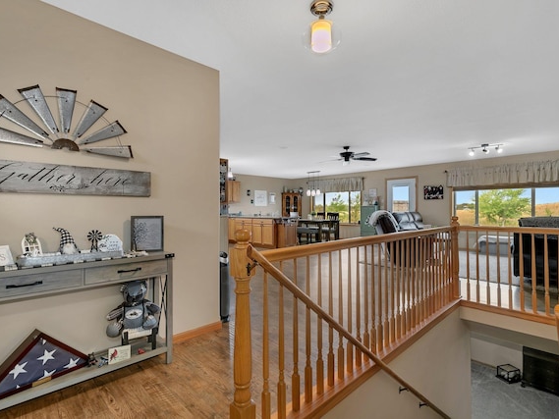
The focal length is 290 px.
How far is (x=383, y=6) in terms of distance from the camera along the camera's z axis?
188 centimetres

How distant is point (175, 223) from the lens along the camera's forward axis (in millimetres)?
2526

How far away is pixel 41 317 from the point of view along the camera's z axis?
1917 millimetres

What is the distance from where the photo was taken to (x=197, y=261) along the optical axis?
2668mm

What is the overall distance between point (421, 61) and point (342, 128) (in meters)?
2.11

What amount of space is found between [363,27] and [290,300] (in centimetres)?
291

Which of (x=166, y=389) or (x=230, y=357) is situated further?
(x=230, y=357)

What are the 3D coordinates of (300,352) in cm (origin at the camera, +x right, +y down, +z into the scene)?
(16, 113, 228)

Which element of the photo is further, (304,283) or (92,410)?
(304,283)

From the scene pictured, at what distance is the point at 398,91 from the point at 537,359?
6597 millimetres

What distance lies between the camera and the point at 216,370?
2.06 metres

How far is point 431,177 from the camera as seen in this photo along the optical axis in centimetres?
823

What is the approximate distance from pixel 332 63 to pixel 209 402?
2.78m

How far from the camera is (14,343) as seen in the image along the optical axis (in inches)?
71.5

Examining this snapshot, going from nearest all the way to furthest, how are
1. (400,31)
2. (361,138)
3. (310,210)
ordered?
(400,31) → (361,138) → (310,210)

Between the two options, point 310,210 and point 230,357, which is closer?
point 230,357

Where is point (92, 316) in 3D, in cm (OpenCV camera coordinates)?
(-132, 76, 211)

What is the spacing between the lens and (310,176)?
1112 cm

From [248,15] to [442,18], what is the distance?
1.34 metres

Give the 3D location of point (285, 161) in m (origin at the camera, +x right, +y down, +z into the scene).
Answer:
(0.17, -1.30, 7.84)

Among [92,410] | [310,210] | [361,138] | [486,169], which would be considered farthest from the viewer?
[310,210]

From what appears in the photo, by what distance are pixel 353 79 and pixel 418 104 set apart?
46.3 inches

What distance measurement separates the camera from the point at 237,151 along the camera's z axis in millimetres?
6507
